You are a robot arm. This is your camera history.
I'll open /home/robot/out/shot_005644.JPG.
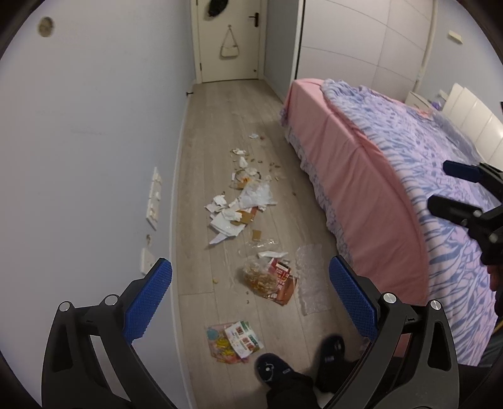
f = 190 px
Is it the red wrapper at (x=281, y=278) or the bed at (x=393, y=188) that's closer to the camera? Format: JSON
{"result": "bed"}
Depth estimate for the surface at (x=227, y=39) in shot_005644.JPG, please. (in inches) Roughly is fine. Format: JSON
{"result_in": 69}
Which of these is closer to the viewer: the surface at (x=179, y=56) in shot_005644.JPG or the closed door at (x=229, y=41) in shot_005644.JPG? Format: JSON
{"result": "surface at (x=179, y=56) in shot_005644.JPG"}
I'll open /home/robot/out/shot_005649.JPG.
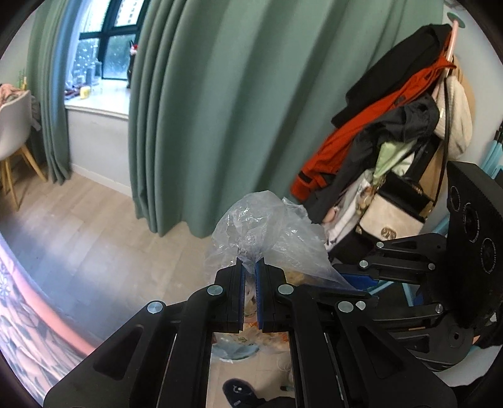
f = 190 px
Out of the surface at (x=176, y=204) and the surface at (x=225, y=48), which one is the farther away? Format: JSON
{"result": "surface at (x=176, y=204)"}
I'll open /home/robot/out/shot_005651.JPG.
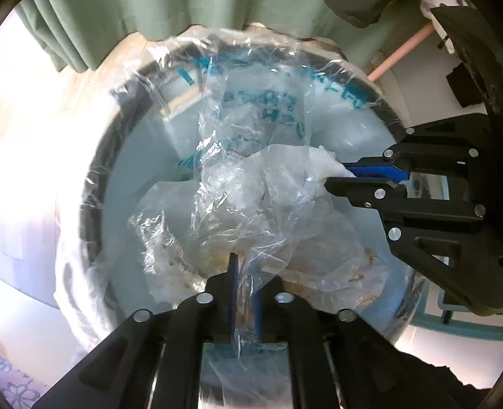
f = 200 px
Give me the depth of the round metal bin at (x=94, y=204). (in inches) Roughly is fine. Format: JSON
{"result_in": 3}
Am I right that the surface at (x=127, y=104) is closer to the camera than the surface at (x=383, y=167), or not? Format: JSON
{"result": true}
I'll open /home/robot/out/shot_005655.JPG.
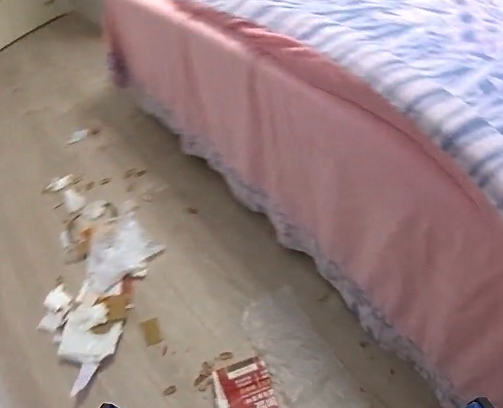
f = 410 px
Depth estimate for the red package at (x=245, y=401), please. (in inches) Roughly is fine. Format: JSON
{"result_in": 29}
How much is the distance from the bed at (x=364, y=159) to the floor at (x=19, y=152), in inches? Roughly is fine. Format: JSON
{"result_in": 52}
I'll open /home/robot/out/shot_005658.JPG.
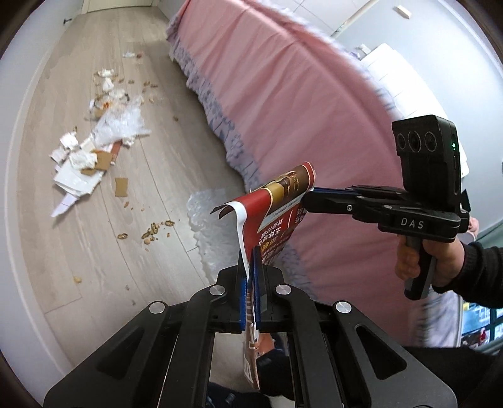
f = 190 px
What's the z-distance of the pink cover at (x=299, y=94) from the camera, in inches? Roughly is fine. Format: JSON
{"result_in": 15}
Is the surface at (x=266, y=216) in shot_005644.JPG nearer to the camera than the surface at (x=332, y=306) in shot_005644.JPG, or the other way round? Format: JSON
{"result": "surface at (x=332, y=306) in shot_005644.JPG"}
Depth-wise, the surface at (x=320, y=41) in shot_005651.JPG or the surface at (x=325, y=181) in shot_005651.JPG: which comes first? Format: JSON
{"result": "surface at (x=325, y=181) in shot_005651.JPG"}
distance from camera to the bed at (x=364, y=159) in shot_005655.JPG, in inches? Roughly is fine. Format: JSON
{"result_in": 22}
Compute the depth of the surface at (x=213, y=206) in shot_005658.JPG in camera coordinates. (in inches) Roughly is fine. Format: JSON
{"result_in": 23}
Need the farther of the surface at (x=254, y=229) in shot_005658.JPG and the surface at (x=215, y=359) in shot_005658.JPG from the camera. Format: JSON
{"result": "surface at (x=215, y=359) in shot_005658.JPG"}
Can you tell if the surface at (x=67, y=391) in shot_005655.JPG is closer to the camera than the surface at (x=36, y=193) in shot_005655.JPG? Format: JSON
{"result": true}
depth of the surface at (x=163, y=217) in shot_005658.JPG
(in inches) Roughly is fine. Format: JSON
{"result_in": 20}
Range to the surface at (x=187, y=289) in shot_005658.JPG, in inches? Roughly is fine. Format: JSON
{"result_in": 18}
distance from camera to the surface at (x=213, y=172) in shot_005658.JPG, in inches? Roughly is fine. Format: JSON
{"result_in": 25}
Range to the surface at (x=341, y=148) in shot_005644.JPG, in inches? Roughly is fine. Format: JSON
{"result_in": 29}
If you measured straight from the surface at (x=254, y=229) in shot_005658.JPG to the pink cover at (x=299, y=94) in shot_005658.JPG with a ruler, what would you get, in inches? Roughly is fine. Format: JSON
{"result_in": 16}
